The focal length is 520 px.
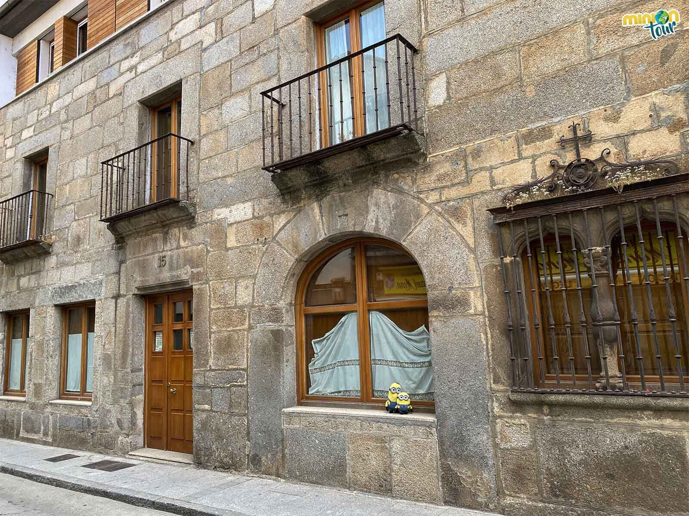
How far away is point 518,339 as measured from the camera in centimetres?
395

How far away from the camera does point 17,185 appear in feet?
30.9

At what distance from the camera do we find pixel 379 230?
4820mm

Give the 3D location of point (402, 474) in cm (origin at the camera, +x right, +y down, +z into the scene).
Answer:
(50, 186, 442)

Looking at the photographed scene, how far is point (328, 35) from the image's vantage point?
228 inches

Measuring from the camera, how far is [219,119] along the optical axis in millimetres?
6297

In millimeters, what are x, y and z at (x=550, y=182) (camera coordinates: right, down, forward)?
(1572, -574, 3939)

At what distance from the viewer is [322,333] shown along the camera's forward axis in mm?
5473

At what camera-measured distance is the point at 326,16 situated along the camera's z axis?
5719mm

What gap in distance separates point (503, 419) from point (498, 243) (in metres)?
1.37

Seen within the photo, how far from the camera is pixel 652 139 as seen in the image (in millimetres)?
3605

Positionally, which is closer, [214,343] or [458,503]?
[458,503]

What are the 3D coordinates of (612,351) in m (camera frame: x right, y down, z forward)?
(1.89, 0.66, 3.62)

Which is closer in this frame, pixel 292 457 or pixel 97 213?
pixel 292 457

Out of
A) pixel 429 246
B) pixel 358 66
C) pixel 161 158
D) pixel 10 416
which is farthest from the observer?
pixel 10 416

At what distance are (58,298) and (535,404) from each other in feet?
23.6

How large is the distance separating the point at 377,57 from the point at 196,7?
310cm

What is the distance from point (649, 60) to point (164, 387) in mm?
6211

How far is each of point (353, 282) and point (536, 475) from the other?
7.91ft

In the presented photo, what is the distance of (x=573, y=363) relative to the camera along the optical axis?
12.6 ft

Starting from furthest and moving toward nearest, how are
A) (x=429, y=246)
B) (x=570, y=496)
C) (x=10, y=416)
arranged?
(x=10, y=416) → (x=429, y=246) → (x=570, y=496)

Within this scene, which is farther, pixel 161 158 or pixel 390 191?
pixel 161 158

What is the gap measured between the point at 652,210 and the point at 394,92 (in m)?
2.51
